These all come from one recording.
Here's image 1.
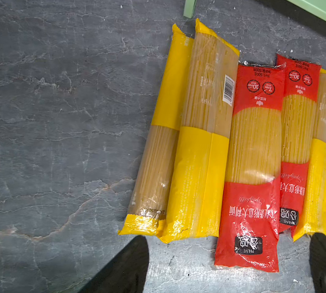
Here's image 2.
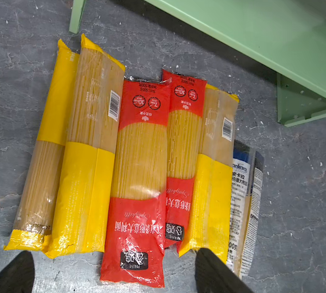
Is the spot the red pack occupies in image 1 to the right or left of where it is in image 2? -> right
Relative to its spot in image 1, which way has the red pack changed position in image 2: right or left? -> left
